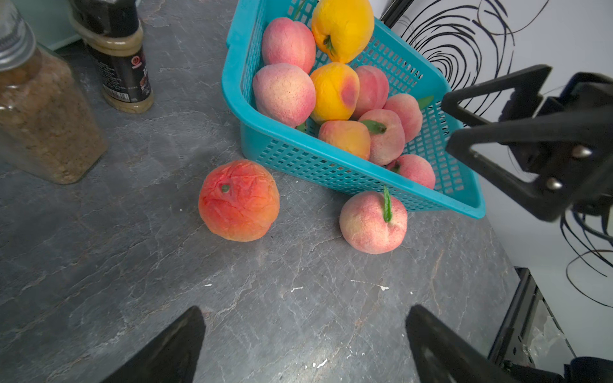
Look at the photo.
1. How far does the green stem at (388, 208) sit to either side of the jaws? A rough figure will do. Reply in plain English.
Compared with the fingertips, the green stem at (388, 208) sits off to the side by 4 in right.
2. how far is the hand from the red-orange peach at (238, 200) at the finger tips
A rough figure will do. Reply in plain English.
Straight-line range from the fingertips to the red-orange peach at (238, 200): 4 in.
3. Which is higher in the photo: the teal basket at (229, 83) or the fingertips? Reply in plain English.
The teal basket at (229, 83) is higher in the photo.
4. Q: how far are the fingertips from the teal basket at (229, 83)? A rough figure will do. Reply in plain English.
The gap between the jaw tips and the teal basket at (229, 83) is about 6 in.
